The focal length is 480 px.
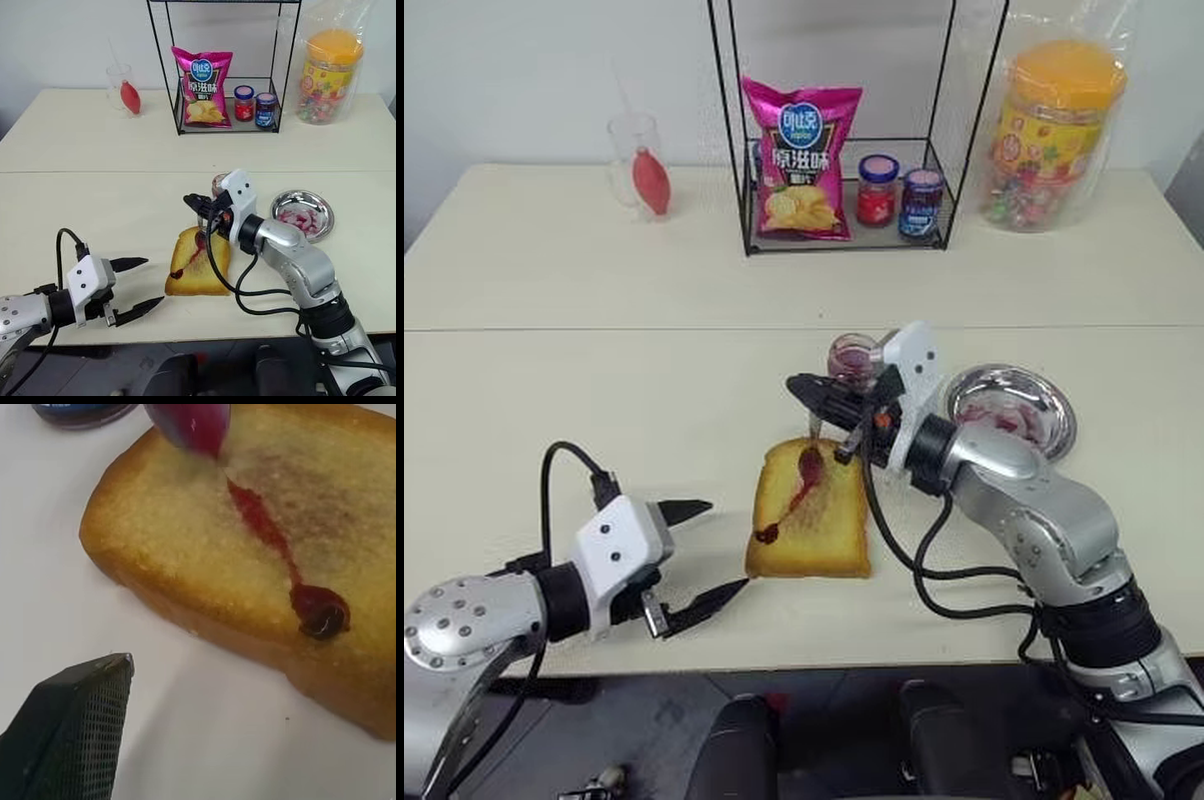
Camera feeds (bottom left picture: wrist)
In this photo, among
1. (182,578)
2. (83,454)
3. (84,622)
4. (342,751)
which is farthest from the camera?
(83,454)

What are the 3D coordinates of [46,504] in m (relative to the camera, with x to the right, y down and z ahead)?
(-0.065, -0.042, 0.221)

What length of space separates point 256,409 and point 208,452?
52mm

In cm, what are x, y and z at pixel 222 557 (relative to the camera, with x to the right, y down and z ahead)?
(0.8, -1.4, 15.4)

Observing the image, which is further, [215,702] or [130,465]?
[130,465]

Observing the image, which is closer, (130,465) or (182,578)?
(182,578)

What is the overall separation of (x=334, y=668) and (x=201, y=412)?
8.7 centimetres

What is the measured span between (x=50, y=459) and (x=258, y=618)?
15.3 centimetres

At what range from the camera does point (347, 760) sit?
12.7 centimetres

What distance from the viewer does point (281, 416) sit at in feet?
0.626

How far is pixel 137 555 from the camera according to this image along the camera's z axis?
6.49 inches

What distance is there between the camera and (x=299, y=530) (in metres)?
0.153

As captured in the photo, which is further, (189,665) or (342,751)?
(189,665)

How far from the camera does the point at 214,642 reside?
15.5cm

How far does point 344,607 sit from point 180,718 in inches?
2.31

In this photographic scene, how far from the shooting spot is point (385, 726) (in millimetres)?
120

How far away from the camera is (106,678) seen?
0.088m

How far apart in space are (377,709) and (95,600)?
4.24 inches

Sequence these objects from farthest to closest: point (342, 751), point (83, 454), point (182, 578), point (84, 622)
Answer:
point (83, 454) > point (84, 622) > point (182, 578) > point (342, 751)

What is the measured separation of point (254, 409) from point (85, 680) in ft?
0.502

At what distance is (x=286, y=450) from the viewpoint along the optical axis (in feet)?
0.584

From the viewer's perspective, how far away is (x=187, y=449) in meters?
0.160

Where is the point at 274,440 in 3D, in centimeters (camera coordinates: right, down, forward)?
(2.9, -6.1, 18.3)
